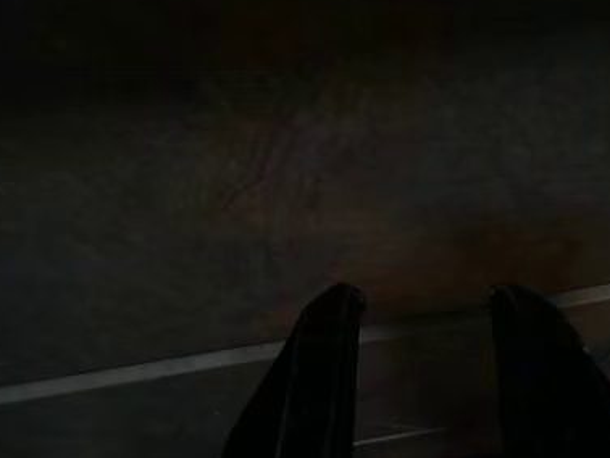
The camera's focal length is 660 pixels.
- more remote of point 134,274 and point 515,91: point 134,274
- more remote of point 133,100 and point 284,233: point 284,233
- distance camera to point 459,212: 16.1cm
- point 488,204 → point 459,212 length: 0.7cm
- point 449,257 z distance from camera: 17.8cm
